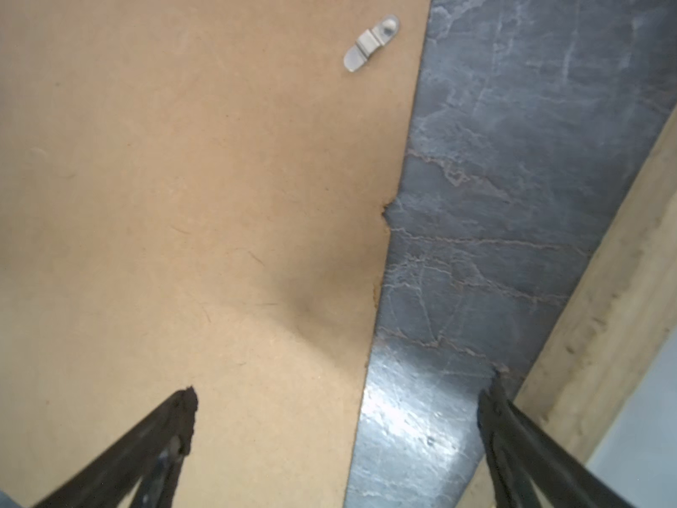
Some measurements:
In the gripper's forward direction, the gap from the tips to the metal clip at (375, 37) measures 66 mm.
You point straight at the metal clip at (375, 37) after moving 17 mm right and 104 mm up.
